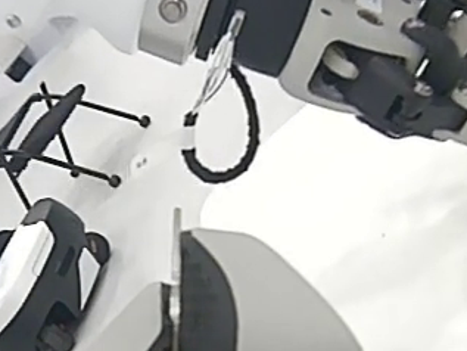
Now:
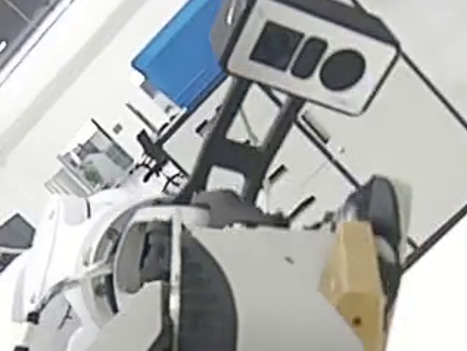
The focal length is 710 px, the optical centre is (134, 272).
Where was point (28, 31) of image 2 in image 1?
out of view
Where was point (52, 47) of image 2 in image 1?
out of view
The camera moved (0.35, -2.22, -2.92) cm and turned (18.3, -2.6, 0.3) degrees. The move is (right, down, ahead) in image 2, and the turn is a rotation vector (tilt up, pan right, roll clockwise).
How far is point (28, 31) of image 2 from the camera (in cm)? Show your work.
Match in image 1: out of view, so can't triangulate
Estimated depth: about 612.3 cm
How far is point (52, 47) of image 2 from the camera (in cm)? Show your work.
Match in image 1: out of view, so can't triangulate
Estimated depth: about 597.3 cm
